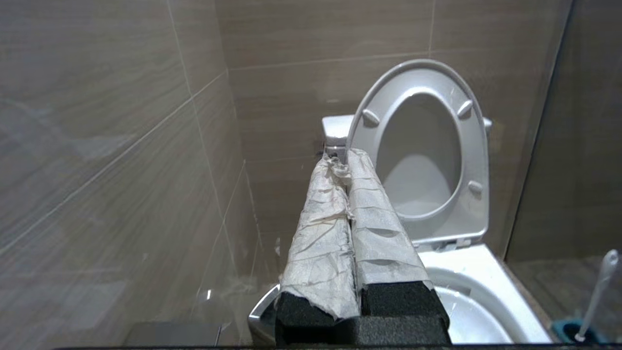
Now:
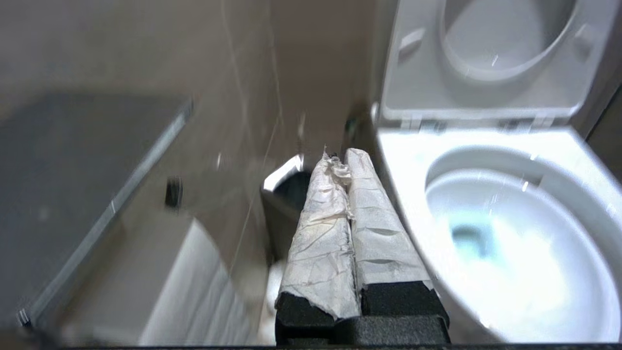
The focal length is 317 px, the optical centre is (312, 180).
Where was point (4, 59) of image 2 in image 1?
[118, 318]
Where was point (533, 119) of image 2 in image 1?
[456, 242]
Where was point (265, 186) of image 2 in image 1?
[252, 315]
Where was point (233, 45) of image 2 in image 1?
[223, 211]
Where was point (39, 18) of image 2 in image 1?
[131, 283]
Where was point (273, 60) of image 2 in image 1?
[252, 196]
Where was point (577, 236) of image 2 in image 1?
[502, 337]
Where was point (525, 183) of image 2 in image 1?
[460, 293]
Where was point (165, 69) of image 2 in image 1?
[185, 264]
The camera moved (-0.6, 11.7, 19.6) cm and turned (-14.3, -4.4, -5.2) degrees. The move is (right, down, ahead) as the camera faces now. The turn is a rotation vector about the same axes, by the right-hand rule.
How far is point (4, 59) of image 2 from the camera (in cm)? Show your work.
Match in image 1: (118, 318)
Lens distortion: small
Without the rotation = (118, 318) rotated by (14.3, 4.4, 5.2) degrees = (154, 213)
Disparity in y = 213 − 59 = 154 px
Pixels from centre = 213 − 180 = 33 px
Depth = (focal length × move down − pixels from centre × move ahead) ÷ disparity = (317 × 11.7 − 33 × 19.6) ÷ 154 = (3708.9 − 646.8) ÷ 154 = 3062.1 ÷ 154 = 19.9 cm
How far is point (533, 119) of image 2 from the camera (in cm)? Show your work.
Match in image 1: (456, 242)
Lens distortion: small
Without the rotation = (456, 242) rotated by (14.3, 4.4, 5.2) degrees = (480, 177)
Disparity in y = 177 − 119 = 58 px
Pixels from centre = 177 − 180 = -3 px
Depth = (focal length × move down − pixels from centre × move ahead) ÷ disparity = (317 × 11.7 − (-3) × 19.6) ÷ 58 = (3708.9 − (-58.8)) ÷ 58 = 3767.7 ÷ 58 = 65.0 cm
